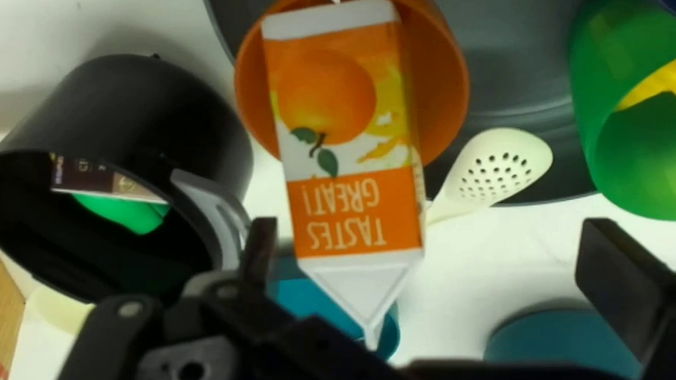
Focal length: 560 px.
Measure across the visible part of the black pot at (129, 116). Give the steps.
Real span ≈ 13.3 cm
Edge pixels: (33, 274), (223, 100)
Span in the image = √((223 - 33)² + (274 - 100)²) = 258 px
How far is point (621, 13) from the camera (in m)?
0.206
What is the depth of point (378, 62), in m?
0.161
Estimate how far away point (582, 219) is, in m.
0.326
